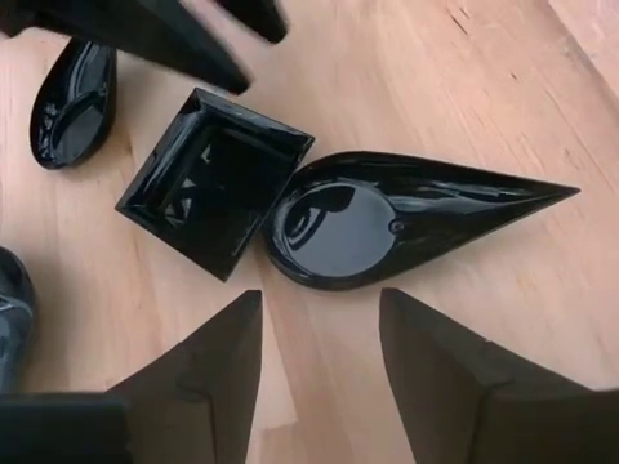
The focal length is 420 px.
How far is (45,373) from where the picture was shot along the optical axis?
0.170 metres

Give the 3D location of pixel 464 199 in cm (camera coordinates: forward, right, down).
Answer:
(13.5, 4.9, -1.0)

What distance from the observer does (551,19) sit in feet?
0.533

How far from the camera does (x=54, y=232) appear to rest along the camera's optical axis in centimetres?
19.1

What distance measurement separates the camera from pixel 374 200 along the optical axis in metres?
0.147

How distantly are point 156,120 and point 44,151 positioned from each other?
0.191 ft

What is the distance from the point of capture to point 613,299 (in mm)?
131

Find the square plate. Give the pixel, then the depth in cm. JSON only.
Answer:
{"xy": [214, 181], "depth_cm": 16.4}

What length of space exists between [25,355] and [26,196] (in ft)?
0.277

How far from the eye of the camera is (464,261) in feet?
0.473

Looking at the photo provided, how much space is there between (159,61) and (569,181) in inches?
5.74

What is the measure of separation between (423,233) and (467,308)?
0.029 meters

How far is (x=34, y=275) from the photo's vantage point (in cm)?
18.7

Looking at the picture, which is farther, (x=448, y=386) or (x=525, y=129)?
(x=525, y=129)

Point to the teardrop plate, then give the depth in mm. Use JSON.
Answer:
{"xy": [393, 221], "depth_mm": 143}

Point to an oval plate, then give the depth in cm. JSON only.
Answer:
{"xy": [70, 105], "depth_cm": 19.7}

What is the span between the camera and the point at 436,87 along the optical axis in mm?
166

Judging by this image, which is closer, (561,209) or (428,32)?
(561,209)

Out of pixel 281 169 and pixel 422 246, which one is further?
pixel 281 169

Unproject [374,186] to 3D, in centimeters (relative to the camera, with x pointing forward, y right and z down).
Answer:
(14.8, 2.3, -1.6)
